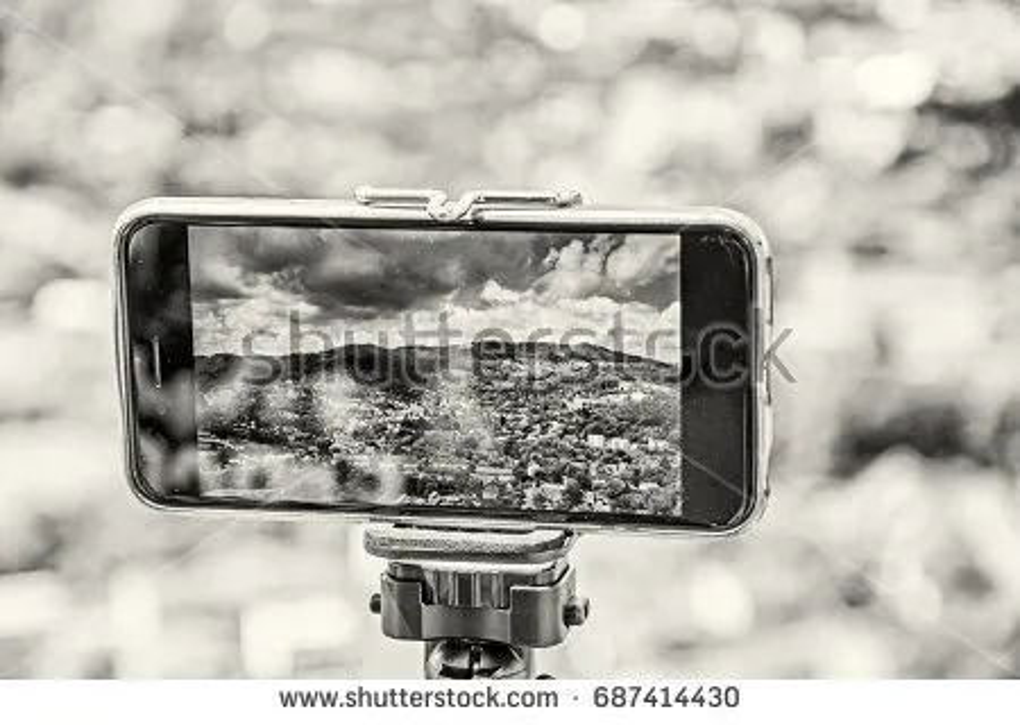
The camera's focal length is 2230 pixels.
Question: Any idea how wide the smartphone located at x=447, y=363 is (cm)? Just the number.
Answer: 6.5

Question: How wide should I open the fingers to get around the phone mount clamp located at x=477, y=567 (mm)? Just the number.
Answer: 44

